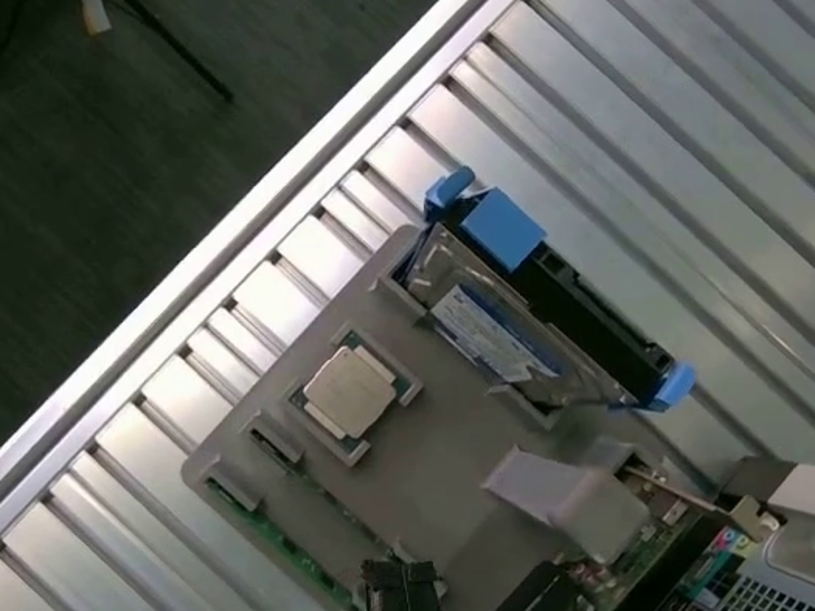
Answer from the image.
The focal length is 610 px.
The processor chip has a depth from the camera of 35.4 cm.
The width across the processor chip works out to 4.3 cm.
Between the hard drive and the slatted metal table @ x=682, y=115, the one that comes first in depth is the hard drive.
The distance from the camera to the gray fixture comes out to 36.6 cm.
